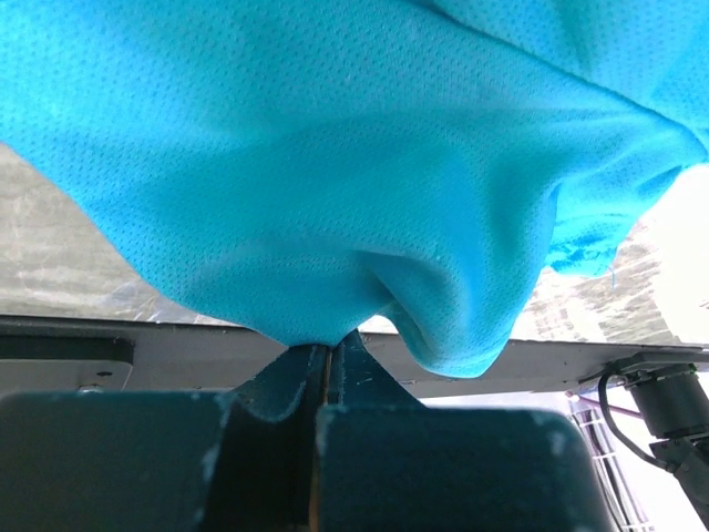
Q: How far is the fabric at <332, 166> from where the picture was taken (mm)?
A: 94
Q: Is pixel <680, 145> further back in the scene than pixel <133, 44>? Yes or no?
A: yes
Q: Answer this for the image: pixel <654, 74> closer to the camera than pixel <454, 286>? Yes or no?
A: yes
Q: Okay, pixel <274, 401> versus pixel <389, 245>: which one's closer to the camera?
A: pixel <274, 401>
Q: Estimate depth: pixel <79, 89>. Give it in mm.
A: 73
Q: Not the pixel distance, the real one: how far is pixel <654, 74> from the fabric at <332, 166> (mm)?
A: 66
